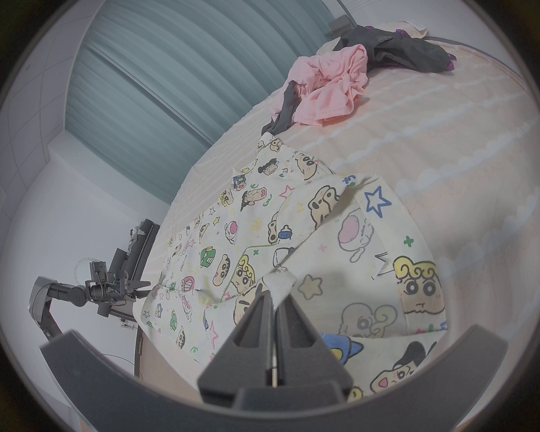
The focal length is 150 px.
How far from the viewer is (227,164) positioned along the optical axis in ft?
1.640

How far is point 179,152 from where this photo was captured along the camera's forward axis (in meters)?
1.551

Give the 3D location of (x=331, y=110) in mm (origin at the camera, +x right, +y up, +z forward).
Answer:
(107, 182, 206)

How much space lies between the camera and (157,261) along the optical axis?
1.731 feet

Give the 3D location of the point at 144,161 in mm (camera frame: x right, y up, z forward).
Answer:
(-1773, 771, 1592)

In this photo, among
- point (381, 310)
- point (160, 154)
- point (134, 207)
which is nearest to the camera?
point (381, 310)

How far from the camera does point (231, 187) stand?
0.314 metres

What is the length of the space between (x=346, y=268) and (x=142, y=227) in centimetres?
271.5

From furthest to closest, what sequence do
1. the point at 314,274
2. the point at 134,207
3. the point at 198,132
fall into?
the point at 134,207, the point at 198,132, the point at 314,274

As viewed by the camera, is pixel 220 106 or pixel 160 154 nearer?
pixel 220 106

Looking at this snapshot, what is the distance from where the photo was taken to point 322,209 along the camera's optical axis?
0.459ft

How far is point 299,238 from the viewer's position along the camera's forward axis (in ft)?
0.519

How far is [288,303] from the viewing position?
7.1 cm

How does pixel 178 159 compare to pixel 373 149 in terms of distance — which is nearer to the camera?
pixel 373 149

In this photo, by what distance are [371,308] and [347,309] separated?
20mm

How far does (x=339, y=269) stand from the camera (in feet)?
0.392

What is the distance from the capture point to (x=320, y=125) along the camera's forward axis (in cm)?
24.6

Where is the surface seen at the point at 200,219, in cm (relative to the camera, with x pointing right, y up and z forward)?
(-19.1, -1.1, 38.4)

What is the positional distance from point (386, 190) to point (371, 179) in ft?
0.054

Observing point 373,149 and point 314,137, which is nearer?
point 373,149

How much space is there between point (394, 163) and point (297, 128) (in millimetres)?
242

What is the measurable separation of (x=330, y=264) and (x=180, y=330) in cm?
28.8

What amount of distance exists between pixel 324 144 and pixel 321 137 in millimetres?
28
